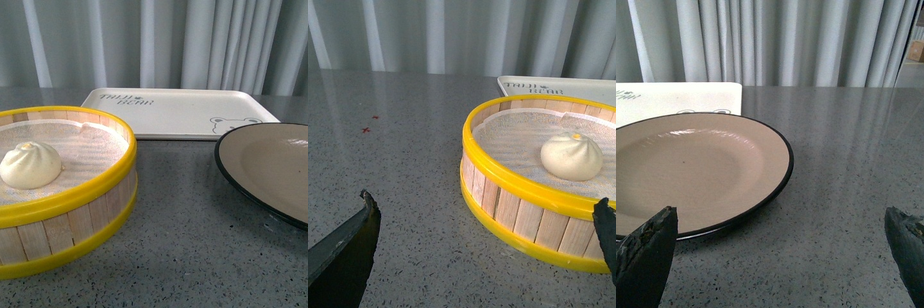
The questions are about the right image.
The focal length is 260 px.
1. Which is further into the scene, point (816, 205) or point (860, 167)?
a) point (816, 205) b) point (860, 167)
b
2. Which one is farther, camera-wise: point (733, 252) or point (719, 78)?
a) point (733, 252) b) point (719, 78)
b
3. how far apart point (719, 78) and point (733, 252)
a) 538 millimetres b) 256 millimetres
a
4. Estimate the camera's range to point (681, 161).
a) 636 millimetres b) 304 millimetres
b
